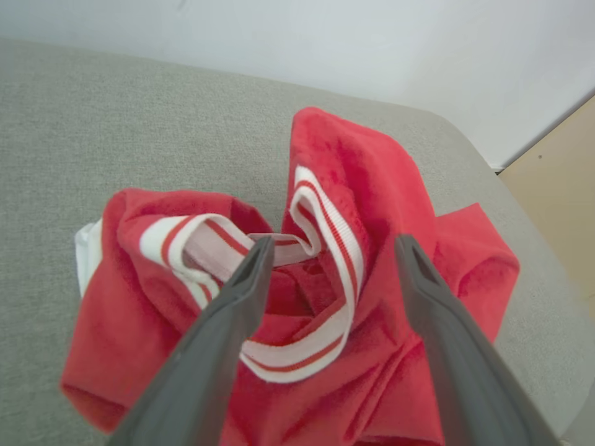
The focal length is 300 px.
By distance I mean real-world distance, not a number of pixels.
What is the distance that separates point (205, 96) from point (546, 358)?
1.560 feet

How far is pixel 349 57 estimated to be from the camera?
22.44 inches

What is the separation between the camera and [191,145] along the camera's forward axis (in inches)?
10.32

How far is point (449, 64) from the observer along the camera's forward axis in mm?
655

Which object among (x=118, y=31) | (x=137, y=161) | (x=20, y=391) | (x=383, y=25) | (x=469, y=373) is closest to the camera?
(x=469, y=373)

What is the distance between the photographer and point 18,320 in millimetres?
149

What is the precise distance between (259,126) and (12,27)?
330 mm

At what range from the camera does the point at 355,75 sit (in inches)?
23.92

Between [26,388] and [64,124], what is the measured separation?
17.5cm

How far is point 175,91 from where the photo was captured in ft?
1.003

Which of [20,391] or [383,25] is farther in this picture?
[383,25]

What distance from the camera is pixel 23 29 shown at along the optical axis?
380 millimetres

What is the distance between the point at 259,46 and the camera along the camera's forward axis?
0.501m

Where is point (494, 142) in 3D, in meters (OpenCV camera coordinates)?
(0.686, -0.284, 0.987)

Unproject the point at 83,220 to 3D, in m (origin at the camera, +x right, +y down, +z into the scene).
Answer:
(-0.125, -0.001, 0.188)

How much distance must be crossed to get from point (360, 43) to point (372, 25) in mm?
35

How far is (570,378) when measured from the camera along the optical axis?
0.306m

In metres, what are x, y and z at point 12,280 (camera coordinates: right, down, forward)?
(-0.141, 0.028, 0.157)

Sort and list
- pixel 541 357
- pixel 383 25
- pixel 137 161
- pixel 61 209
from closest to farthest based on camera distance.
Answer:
pixel 61 209
pixel 137 161
pixel 541 357
pixel 383 25

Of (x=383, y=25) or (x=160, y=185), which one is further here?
(x=383, y=25)

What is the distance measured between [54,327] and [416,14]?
0.672 m

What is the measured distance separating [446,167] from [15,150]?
0.489 m

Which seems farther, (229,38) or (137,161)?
(229,38)
